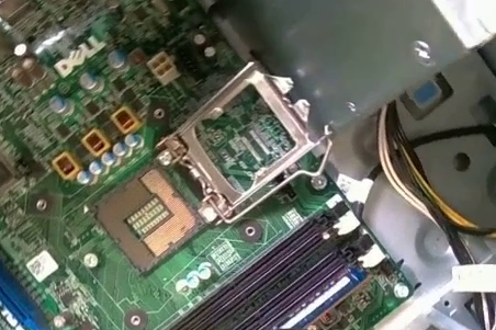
- Could you tell me the width of the processor socket? Answer in mm. Digits only.
= 40
